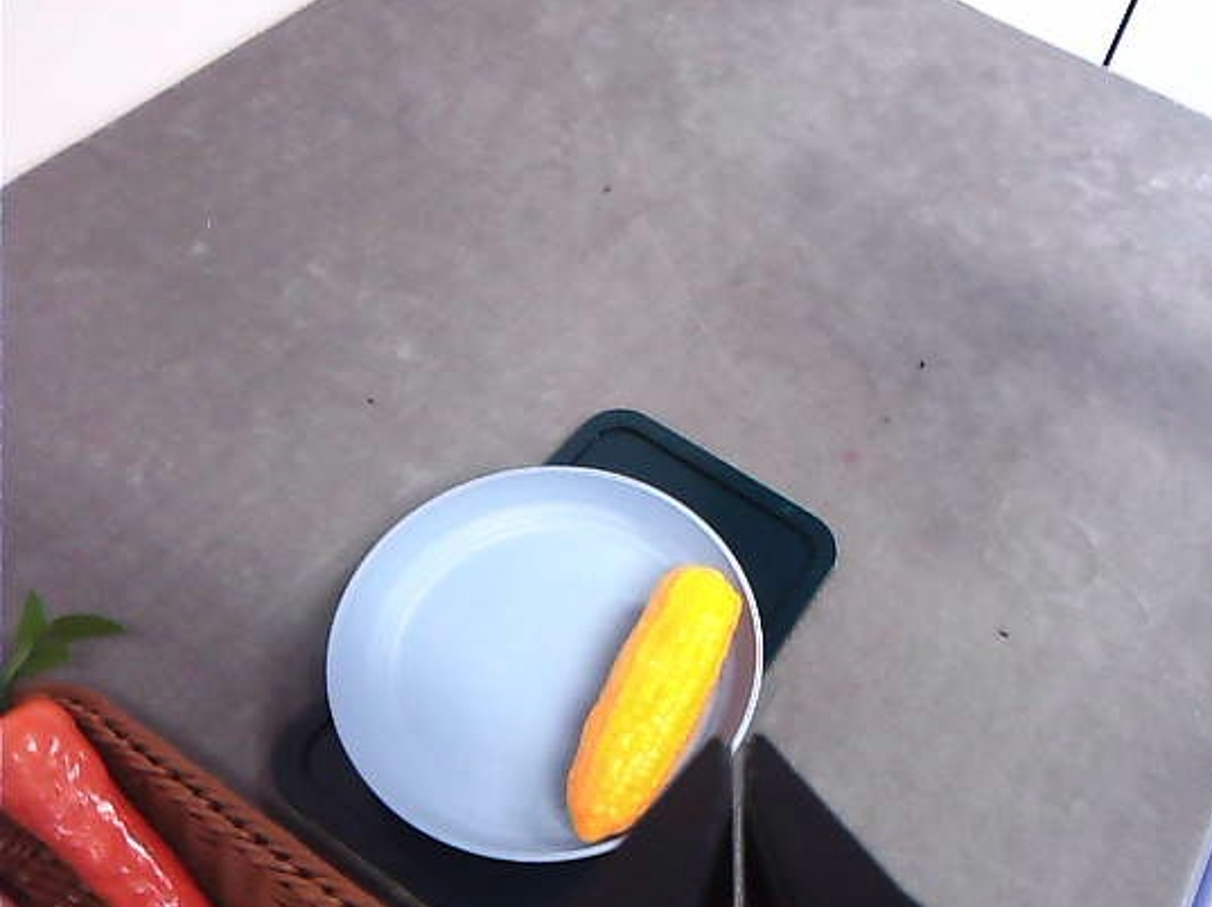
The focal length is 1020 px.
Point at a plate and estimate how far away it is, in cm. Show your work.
Pixel: (488, 612)
Edge pixels: (372, 791), (705, 524)
Apparent span = √((705 − 372)² + (791 − 524)²) = 427 px
True span ≈ 20.6 cm
Distance from the camera = focal length × true span ÷ apparent span = 1020 × 20.6 ÷ 427 = 49.2 cm
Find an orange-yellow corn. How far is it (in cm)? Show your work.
Pixel: (644, 718)
Edge pixels: (584, 837), (717, 570)
Apparent span = √((717 − 584)² + (837 − 570)²) = 298 px
True span ≈ 14.1 cm
Distance from the camera = focal length × true span ÷ apparent span = 1020 × 14.1 ÷ 298 = 48.3 cm
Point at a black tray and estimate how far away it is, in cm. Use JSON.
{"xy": [488, 899], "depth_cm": 45.0}
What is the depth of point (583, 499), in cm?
55.3
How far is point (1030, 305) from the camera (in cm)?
69.8
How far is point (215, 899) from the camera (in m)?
0.419
